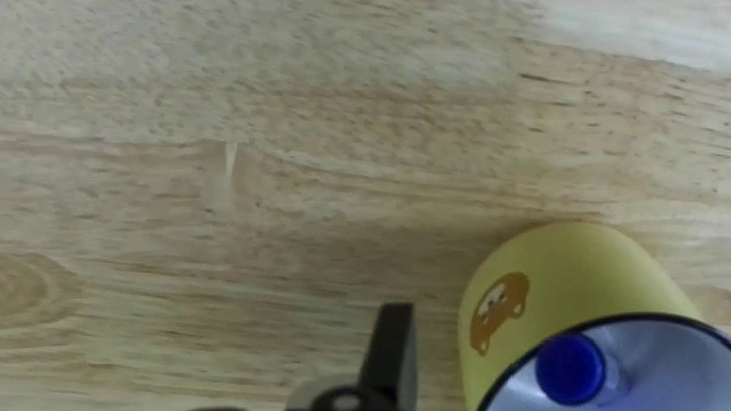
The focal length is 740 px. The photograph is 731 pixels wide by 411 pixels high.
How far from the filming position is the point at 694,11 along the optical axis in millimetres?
251

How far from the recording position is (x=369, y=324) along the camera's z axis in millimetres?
300

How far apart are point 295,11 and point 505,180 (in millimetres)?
95

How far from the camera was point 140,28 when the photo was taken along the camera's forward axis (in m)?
0.259

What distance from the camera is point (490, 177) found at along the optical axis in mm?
276

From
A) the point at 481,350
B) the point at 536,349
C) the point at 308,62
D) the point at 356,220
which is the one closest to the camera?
the point at 536,349

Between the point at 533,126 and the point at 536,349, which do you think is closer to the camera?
the point at 536,349

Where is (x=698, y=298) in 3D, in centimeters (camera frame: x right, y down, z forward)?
(14.0, 3.9, 29.3)

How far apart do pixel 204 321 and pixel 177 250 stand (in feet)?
0.104

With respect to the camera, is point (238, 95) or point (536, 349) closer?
point (536, 349)

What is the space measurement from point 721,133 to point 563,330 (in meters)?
0.121

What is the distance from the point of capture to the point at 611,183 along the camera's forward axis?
0.904ft

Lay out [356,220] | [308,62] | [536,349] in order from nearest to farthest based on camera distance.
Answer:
[536,349] < [308,62] < [356,220]

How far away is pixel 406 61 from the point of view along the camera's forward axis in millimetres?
261

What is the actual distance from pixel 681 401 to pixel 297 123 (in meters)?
0.170

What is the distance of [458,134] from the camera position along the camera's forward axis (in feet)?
0.885

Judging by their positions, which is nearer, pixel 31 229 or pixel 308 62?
pixel 308 62

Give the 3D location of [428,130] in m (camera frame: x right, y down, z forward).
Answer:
(0.023, -0.027, 0.269)

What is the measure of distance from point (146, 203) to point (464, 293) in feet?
0.398

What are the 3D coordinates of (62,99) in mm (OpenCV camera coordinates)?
(-100, -35, 269)

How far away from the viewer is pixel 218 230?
0.938 feet

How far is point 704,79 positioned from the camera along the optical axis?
259mm
